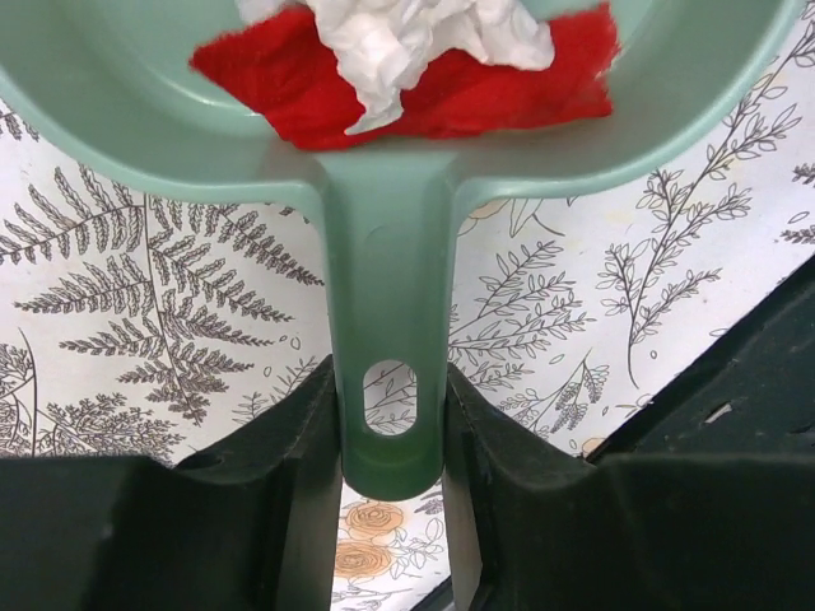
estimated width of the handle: 2.6 cm.
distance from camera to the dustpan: 9.7 cm.
